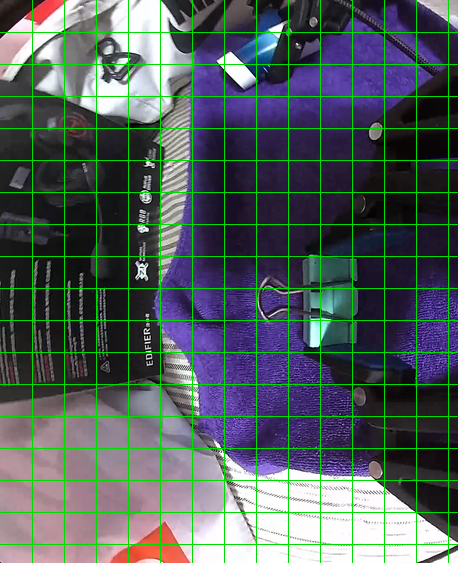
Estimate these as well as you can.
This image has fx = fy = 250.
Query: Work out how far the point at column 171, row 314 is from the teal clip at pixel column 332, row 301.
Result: Straight line: 8.0 cm.
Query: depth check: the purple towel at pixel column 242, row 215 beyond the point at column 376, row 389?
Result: Yes.
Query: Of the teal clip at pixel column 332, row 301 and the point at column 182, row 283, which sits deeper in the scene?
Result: The point at column 182, row 283 is deeper.
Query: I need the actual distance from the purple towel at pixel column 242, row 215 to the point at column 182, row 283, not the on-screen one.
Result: I get 5.2 cm.
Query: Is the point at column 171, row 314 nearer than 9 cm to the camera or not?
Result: No.
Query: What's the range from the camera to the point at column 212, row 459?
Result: I'd say 14.3 cm.
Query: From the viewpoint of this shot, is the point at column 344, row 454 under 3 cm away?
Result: No.
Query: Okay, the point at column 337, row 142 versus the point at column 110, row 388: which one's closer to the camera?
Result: The closer one is the point at column 337, row 142.
